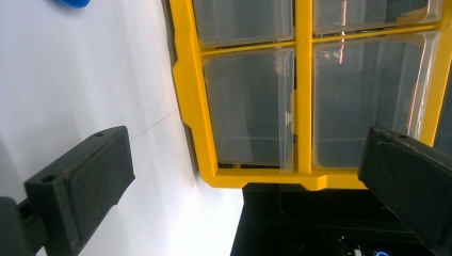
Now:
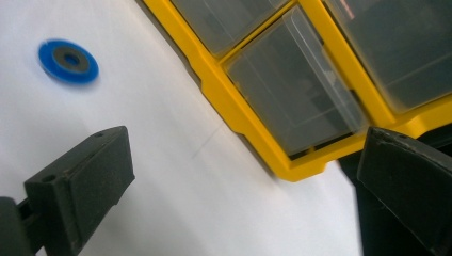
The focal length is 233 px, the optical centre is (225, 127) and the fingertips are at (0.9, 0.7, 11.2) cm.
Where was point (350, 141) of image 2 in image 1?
[273, 173]
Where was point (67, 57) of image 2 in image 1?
out of view
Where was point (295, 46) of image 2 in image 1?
[273, 78]
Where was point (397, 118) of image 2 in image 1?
[312, 171]
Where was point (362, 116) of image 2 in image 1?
[292, 157]
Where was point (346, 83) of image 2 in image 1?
[294, 129]
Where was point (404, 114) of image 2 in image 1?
[318, 170]
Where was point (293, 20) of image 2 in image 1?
[285, 59]
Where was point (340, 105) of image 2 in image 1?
[282, 141]
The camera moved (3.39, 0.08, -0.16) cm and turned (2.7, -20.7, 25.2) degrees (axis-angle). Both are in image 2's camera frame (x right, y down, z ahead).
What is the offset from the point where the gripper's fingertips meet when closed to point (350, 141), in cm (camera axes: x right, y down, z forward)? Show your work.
Same point in image 1: (273, 173)
Lens distortion: small
Corrected for the turn = (273, 173) rotated by (-2.7, 20.7, -25.2) degrees = (393, 143)
Disparity in x = 393 - 350 = 43 px
Pixels from centre = 393 - 225 = 168 px
Depth = (focal length * move right - pixels from centre * move ahead) / disparity = (233 * 3.39 - 168 * (-0.16)) / 43 = (789.87 - (-26.88)) / 43 = 816.75 / 43 = 19.0 cm
Right of the camera = (x - centre x) * depth / focal length = (350 - 225) * 19.0 / 233 = 10.2 cm
Down from the camera = (y - centre y) * depth / focal length = (141 - 127) * 19.0 / 233 = 1.1 cm
From the fingertips = (right, down, depth) - fingertips = (10.2, 1.1, 19.0) - (0.9, 0.7, 11.2) = (9.3, 0.4, 7.8) cm
Is that point where the fingertips would close? no
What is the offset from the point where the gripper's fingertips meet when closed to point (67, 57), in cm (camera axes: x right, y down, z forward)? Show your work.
Same point in image 1: out of view, so can't triangulate
Estimated depth ~ 12.8 cm
Right of the camera = (x - centre x) * depth / focal length = (67 - 225) * 12.8 / 233 = -8.7 cm
Down from the camera = (y - centre y) * depth / focal length = (57 - 127) * 12.8 / 233 = -3.8 cm
From the fingertips = (right, down, depth) - fingertips = (-8.7, -3.8, 12.8) - (0.9, 0.7, 11.2) = (-9.6, -4.5, 1.6) cm
Is that point where the fingertips would close? no
